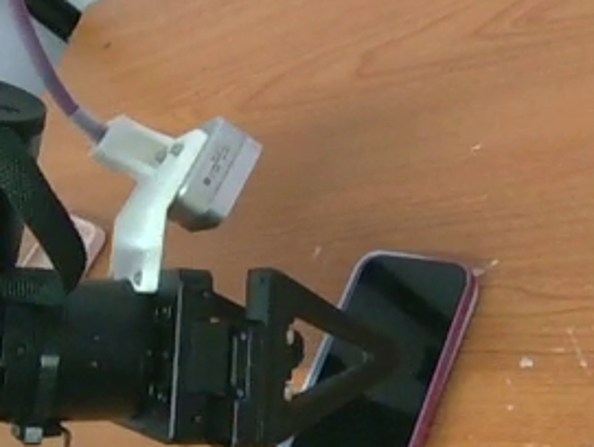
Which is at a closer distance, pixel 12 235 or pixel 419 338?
pixel 12 235

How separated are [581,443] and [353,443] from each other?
11.2 cm

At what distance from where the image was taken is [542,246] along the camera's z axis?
41.5 centimetres

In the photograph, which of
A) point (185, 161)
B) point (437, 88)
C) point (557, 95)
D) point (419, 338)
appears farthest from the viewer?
point (437, 88)

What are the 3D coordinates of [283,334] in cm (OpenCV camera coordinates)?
(-0.4, 4.1, 32.7)

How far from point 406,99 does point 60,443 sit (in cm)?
31.9

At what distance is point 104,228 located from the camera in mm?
681

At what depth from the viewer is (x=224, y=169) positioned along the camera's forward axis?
0.357m

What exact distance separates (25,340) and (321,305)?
0.109 metres

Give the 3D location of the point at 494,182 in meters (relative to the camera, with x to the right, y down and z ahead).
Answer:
(0.106, -0.022, 0.454)

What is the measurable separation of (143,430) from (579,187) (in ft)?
0.773

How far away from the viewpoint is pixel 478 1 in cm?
53.4

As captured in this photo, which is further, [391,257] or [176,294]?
[391,257]

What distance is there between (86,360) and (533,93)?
0.281 metres

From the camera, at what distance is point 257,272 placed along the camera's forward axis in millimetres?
328

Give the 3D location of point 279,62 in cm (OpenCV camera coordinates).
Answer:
(-1.2, -12.1, 64.3)

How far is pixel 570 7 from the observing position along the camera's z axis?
480 mm

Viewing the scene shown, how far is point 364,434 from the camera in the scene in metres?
0.416

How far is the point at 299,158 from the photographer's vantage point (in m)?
0.571

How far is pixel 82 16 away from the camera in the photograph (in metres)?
0.924

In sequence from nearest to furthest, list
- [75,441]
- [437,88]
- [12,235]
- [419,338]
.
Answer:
[12,235]
[419,338]
[437,88]
[75,441]

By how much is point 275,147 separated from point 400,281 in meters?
0.180
